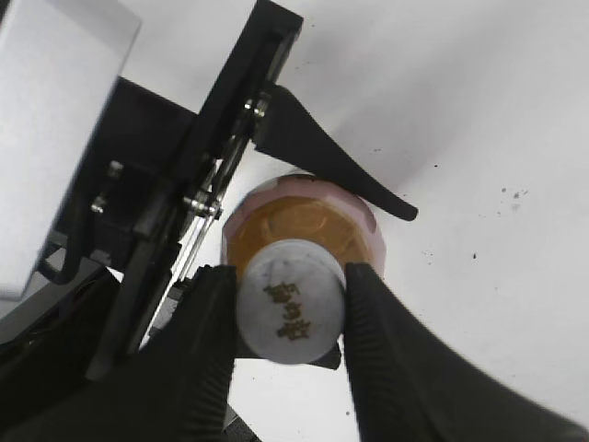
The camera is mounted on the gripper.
| the cap seen at x=292, y=302 distance from viewpoint | 4.2 inches. |
